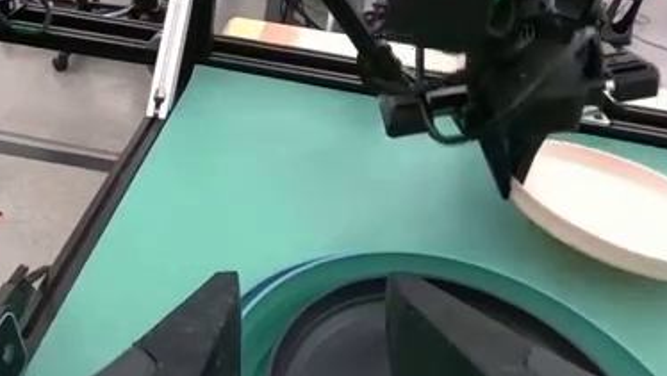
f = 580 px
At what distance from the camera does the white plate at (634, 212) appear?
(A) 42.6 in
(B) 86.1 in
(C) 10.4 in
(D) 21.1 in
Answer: (D) 21.1 in
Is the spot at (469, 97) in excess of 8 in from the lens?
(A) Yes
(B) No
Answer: (A) Yes
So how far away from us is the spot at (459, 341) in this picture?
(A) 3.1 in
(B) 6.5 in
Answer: (A) 3.1 in
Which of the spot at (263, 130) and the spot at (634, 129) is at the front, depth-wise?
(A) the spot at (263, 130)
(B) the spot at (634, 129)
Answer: (A) the spot at (263, 130)
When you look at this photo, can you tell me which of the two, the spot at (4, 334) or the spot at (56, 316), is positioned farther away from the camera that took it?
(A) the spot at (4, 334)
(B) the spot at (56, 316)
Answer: (B) the spot at (56, 316)
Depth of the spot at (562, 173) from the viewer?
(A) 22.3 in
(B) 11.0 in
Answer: (A) 22.3 in
